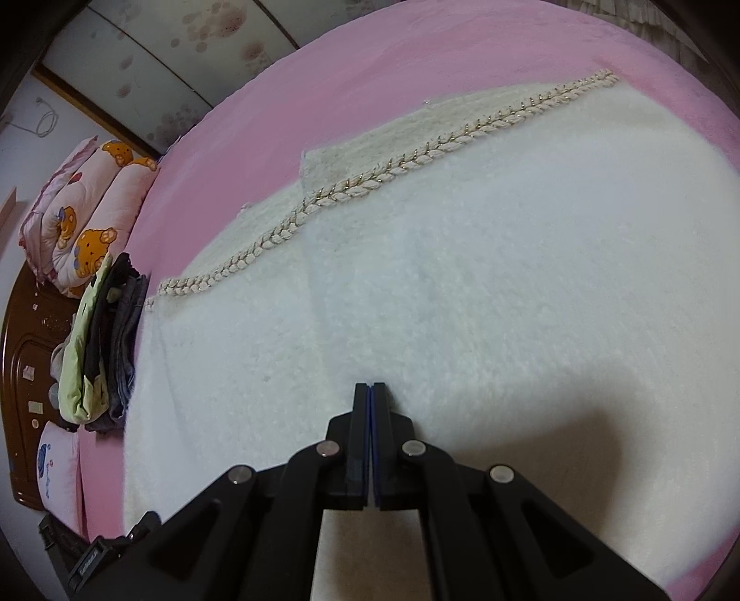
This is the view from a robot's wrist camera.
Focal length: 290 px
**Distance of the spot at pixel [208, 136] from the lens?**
0.612 m.

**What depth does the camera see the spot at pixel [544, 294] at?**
0.109 m.

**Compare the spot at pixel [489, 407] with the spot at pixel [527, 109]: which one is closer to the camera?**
The spot at pixel [489, 407].

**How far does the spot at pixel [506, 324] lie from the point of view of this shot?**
0.113 m.

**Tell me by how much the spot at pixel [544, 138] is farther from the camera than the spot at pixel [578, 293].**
0.030 m.

